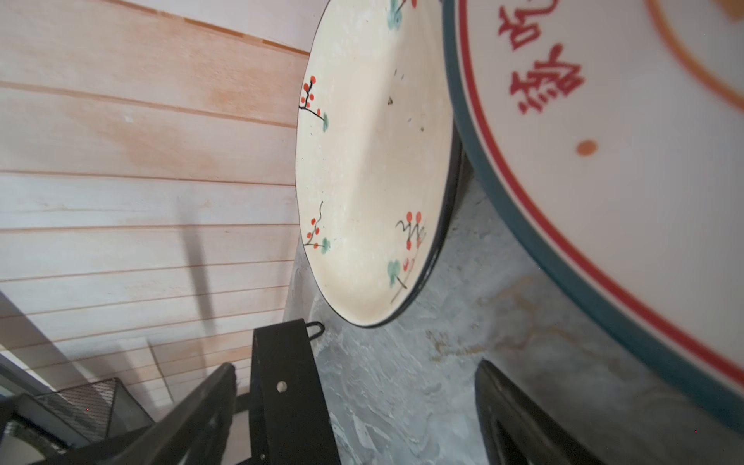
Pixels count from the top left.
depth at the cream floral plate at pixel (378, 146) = 16.4 cm
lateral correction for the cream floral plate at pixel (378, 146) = right
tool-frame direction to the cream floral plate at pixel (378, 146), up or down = up
